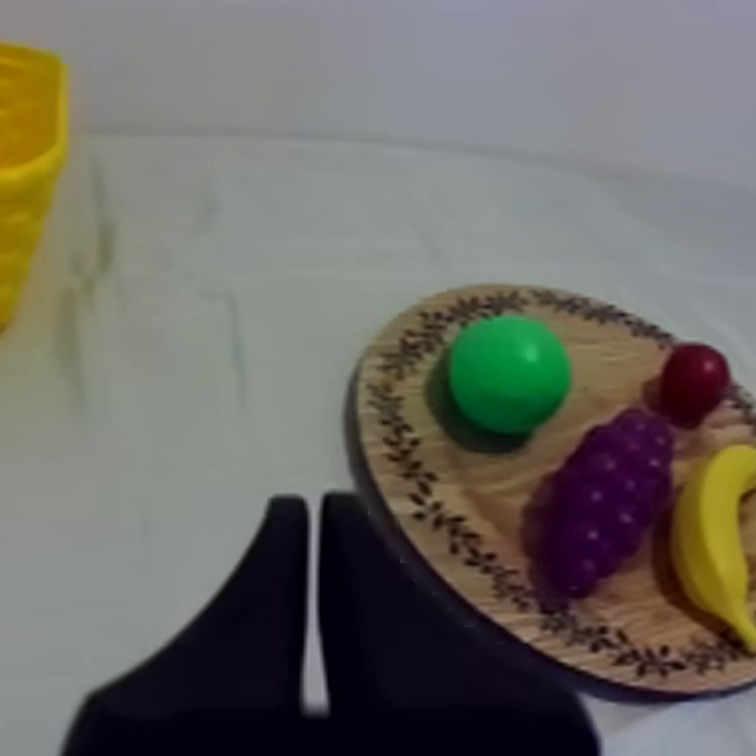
Query: Measure the width of the green pear from the image. In centimetres, please. A rough figure will do. Digits only.
Result: 7
Query: I'd like the distance from the camera to the purple grapes. In centimetres, please. A rough figure will do. Digits only.
Result: 35
Query: What's the depth to the banana, in centimetres? A rough figure will do. Digits only.
Result: 36
Query: Can you tell me which is farther away, the small red fruit or the round wooden board?
Result: small red fruit
